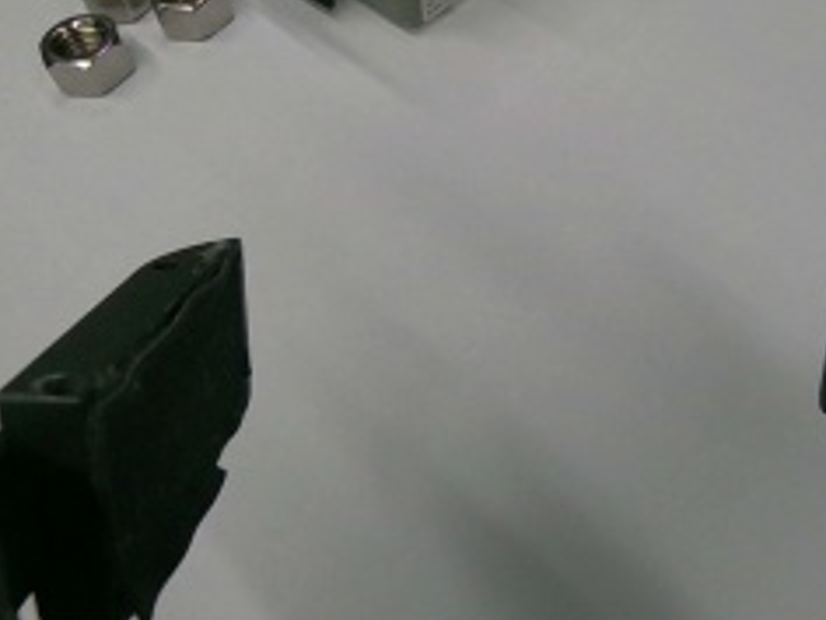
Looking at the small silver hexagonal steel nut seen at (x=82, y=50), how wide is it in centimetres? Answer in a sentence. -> I'd estimate 2cm.
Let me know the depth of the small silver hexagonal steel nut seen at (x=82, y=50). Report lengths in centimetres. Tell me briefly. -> 22cm, roughly.
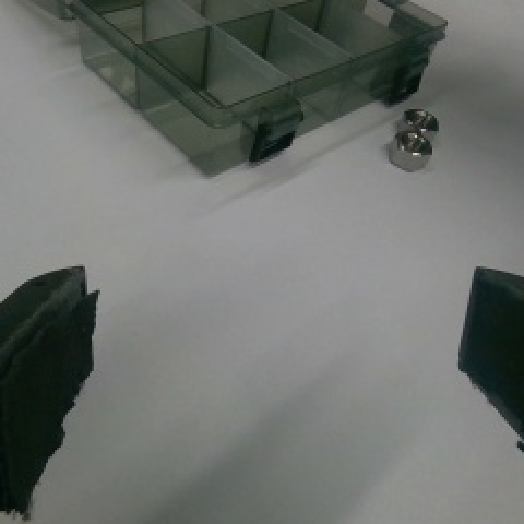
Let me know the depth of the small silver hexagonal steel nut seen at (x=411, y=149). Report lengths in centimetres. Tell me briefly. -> 27cm, roughly.
